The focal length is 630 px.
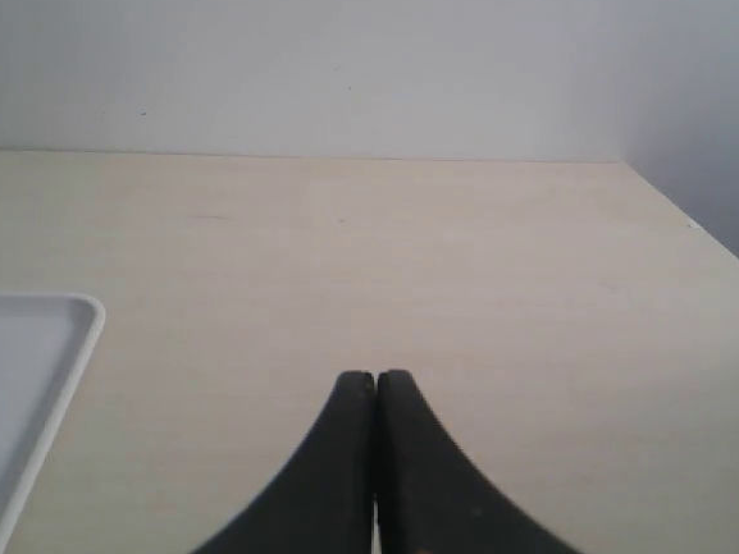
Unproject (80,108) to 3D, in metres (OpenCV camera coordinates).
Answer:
(-0.292, -0.171, 0.633)

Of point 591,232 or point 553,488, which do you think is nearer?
point 553,488

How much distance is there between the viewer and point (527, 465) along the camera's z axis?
360 millimetres

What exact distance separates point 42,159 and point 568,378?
0.534 meters

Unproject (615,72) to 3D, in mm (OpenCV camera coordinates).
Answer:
(268, -224, 683)

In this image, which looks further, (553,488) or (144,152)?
(144,152)

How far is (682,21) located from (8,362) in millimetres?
690

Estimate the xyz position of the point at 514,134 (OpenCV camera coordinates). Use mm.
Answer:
(165, -162, 712)

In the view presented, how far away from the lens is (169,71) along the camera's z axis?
0.622 meters

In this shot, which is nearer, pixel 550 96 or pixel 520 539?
pixel 520 539

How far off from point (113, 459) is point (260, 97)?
0.421m

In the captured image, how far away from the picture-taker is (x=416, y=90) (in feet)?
2.185

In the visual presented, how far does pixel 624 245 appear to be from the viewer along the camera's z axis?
1.946 ft

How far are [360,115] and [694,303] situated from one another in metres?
0.371

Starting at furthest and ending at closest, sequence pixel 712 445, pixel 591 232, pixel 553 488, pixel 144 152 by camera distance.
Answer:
pixel 144 152 → pixel 591 232 → pixel 712 445 → pixel 553 488

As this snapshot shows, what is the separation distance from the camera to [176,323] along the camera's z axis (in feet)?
1.426

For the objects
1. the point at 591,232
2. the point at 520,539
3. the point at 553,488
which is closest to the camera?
the point at 520,539

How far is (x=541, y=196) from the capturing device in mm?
666

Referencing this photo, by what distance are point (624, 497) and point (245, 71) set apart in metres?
0.505

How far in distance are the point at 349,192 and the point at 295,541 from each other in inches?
22.62

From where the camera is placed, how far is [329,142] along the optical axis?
2.260ft

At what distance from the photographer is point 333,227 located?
0.568 metres

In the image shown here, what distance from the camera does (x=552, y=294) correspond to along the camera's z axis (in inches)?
19.98
